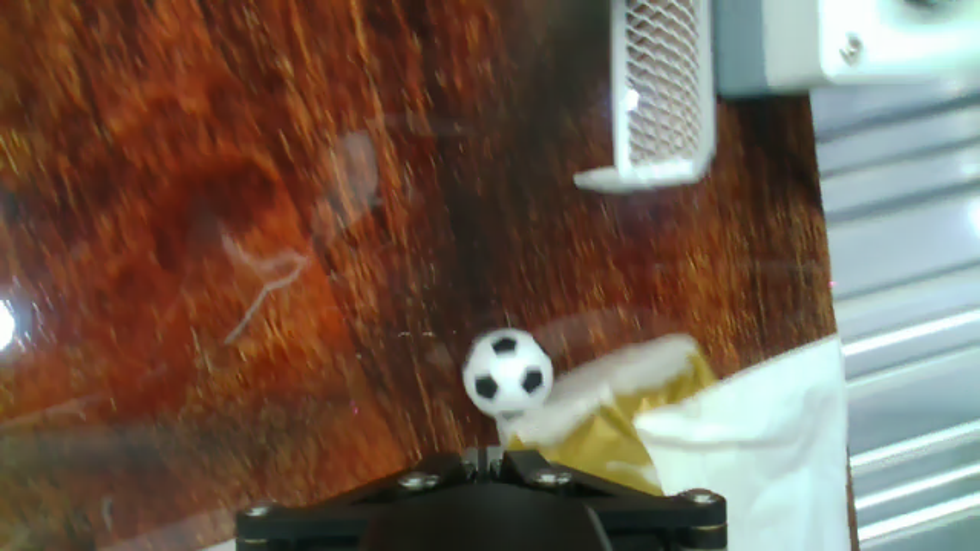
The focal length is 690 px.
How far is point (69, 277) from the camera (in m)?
0.262
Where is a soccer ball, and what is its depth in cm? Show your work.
Location: (509, 374)
Edge pixels: (466, 385), (548, 358)
Size in the image = sqrt((548 - 466)^2 + (385 - 358)^2) = 86 px
Real size: about 3.5 cm
Distance = focal length * real size / size in the image = 690 * 3.5 / 86 = 28.1 cm
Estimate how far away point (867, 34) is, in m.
0.214
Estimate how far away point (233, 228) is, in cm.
26.8
